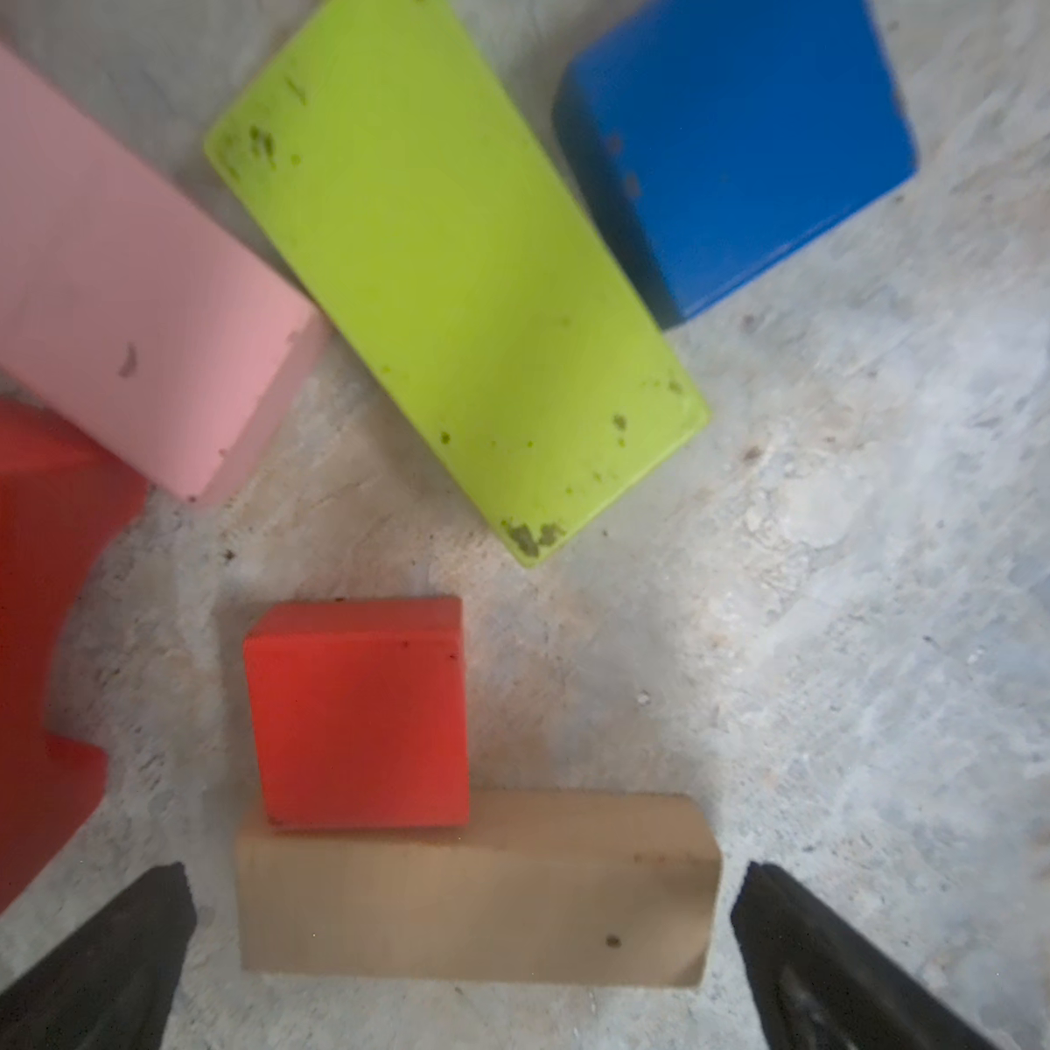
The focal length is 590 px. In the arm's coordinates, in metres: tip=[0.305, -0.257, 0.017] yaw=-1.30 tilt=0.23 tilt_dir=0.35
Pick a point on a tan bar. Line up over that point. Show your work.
Tan bar: pixel (566, 891)
Going straight down, the gripper lands at: (465, 896)
Error right in the picture ≈ 0.015 m
Error up in the picture ≈ 0.003 m
Picture right, in the arm's axes = (cos(yaw), sin(yaw)) = (cos(-1.30), sin(-1.30)) = (0.267, -0.964)
Picture up, in the arm's axes = (-sin(yaw), cos(yaw)) = (0.964, 0.267)
Move = error right × picture right + error up × picture up = 0.015 × (0.267, -0.964) + 0.003 × (0.964, 0.267) = (0.007, -0.014) m
New position = tip + move = (0.305, -0.257) + (0.007, -0.014) = (0.312, -0.271) m
Length of the move = √(0.007² + (-0.014)²) = 0.016 m
Lined up before moving (within 0.02 m)? 0.016 < 0.02, so yes
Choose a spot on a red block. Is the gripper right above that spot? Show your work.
Red block: pixel (356, 668)
Going straight down, the gripper lands at: (465, 896)
Error right in the picture ≈ -0.015 m
Error up in the picture ≈ 0.038 m
Picture right, in the arm's axes = (cos(yaw), sin(yaw)) = (cos(-1.30), sin(-1.30)) = (0.267, -0.964)
Picture up, in the arm's axes = (-sin(yaw), cos(yaw)) = (0.964, 0.267)
Move = error right × picture right + error up × picture up = -0.015 × (0.267, -0.964) + 0.038 × (0.964, 0.267) = (0.033, 0.025) m
New position = tip + move = (0.305, -0.257) + (0.033, 0.025) = (0.338, -0.232) m
Length of the move = √(0.033² + 0.025²) = 0.041 m
Lined up (within 0.02 m)? 0.041 ≥ 0.02, so no
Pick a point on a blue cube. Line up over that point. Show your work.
Blue cube: pixel (730, 122)
Going straight down, the gripper lands at: (465, 896)
Error right in the picture ≈ 0.030 m
Error up in the picture ≈ 0.101 m
Picture right, in the arm's axes = (cos(yaw), sin(yaw)) = (cos(-1.30), sin(-1.30)) = (0.267, -0.964)
Picture up, in the arm's axes = (-sin(yaw), cos(yaw)) = (0.964, 0.267)
Move = error right × picture right + error up × picture up = 0.030 × (0.267, -0.964) + 0.101 × (0.964, 0.267) = (0.105, -0.002) m
New position = tip + move = (0.305, -0.257) + (0.105, -0.002) = (0.410, -0.259) m
Length of the move = √(0.105² + (-0.002)²) = 0.105 m
Lined up before moving (within 0.02 m)? 0.105 ≥ 0.02, so no
